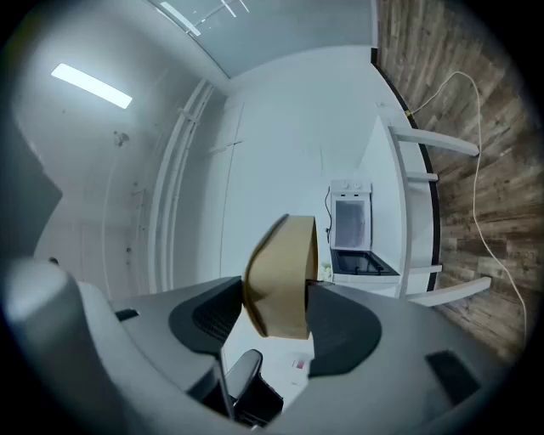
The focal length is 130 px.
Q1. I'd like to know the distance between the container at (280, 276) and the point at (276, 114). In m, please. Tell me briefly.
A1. From the container at (280, 276) to the point at (276, 114) it is 2.039 meters.

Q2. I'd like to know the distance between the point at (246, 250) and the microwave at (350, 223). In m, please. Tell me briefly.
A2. From the point at (246, 250) to the microwave at (350, 223) it is 1.109 meters.

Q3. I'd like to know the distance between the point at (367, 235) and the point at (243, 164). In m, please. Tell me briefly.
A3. From the point at (367, 235) to the point at (243, 164) it is 1.576 meters.

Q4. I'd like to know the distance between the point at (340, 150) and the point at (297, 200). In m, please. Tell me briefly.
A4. From the point at (340, 150) to the point at (297, 200) it is 0.682 meters.

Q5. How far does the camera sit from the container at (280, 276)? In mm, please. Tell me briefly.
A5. The distance from the camera to the container at (280, 276) is 86 millimeters.

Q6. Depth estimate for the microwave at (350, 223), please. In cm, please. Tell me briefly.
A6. Relative to the camera, the microwave at (350, 223) sits at a depth of 77.4 centimeters.

